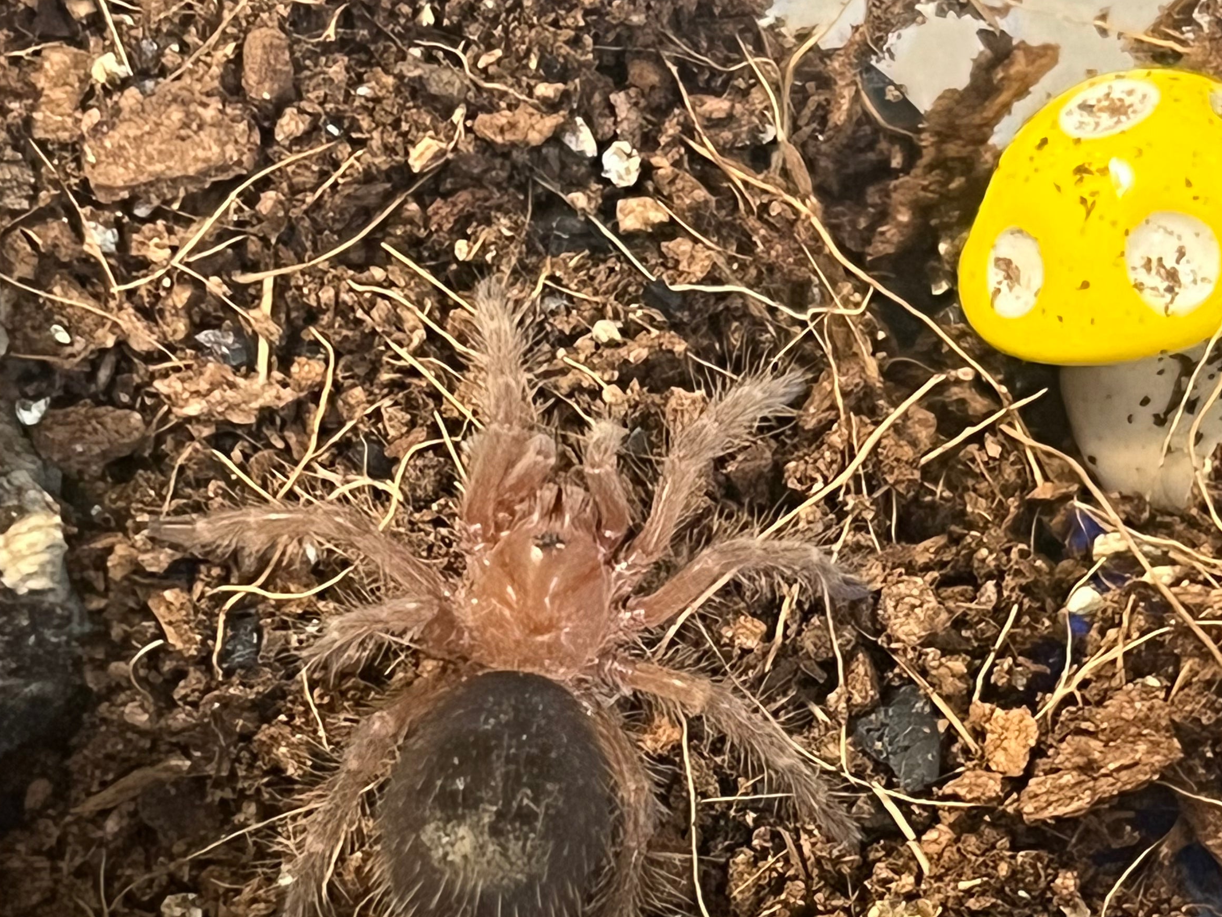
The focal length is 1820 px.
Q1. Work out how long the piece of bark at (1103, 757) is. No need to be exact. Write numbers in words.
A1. one centimetre

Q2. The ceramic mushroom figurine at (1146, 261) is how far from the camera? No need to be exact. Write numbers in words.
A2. eleven centimetres

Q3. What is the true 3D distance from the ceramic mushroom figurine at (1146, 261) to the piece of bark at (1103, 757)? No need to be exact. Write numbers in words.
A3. three centimetres

